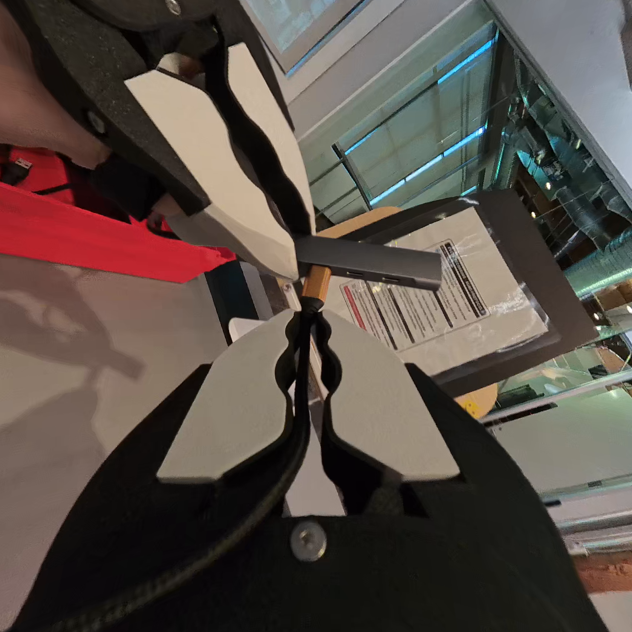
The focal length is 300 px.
**Question:** Who's closer to the camera, pixel (119, 434) or pixel (331, 30)?
**Answer:** Pixel (119, 434)

**Question:** Give an estimate of the distance between pixel (65, 401) and pixel (149, 315). [m] Round it.
**Answer:** 0.15 m

**Question:** Find the distance between pixel (143, 478) and the camera. [m] Round it.
**Answer:** 0.06 m

